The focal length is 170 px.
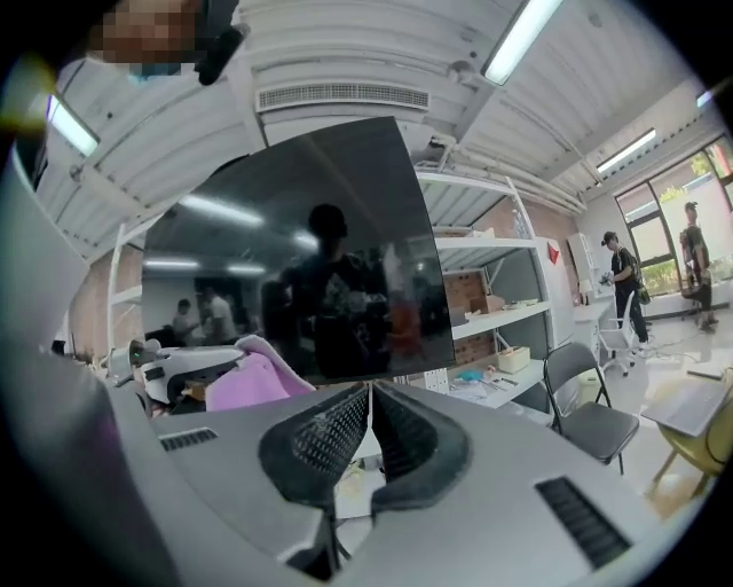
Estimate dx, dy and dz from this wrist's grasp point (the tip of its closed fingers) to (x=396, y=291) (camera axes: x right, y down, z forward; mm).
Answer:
(69, -62, 280)

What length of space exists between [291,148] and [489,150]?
2.499 m

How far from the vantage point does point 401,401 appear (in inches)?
2.99

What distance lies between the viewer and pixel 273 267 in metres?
0.397

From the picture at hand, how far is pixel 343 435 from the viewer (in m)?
0.078

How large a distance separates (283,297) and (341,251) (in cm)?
17.8

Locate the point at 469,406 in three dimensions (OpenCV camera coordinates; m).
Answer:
(0.045, 0.050, 0.064)

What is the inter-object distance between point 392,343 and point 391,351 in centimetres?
1.9

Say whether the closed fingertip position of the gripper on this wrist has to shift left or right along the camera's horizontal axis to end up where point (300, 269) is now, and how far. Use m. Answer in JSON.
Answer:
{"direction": "left", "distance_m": 0.157}

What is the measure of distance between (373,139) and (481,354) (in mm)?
1911

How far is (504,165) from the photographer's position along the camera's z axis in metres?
1.513

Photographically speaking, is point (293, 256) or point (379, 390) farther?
point (293, 256)

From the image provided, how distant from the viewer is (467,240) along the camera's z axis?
2.804 feet

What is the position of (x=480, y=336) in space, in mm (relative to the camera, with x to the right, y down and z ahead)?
(1122, 412, 1551)

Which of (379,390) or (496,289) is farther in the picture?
(496,289)

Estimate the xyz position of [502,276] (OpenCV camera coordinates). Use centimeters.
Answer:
(122.9, -17.4, 136.7)

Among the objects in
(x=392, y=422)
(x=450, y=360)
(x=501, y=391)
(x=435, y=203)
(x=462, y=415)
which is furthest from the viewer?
(x=435, y=203)

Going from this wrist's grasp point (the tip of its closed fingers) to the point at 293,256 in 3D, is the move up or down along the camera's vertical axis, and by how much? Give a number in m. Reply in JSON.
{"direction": "up", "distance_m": 0.149}

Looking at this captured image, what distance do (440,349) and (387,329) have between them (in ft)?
0.432

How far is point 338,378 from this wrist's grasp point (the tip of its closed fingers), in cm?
31.2

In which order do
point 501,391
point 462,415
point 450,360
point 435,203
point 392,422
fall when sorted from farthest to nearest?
point 435,203
point 501,391
point 450,360
point 392,422
point 462,415

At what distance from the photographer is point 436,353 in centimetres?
37.4

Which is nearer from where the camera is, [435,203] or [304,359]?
[304,359]

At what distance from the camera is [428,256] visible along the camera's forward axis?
1.268 ft

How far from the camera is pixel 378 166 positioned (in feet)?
1.333

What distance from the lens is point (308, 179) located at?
0.410 metres

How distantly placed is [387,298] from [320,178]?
37.0 centimetres
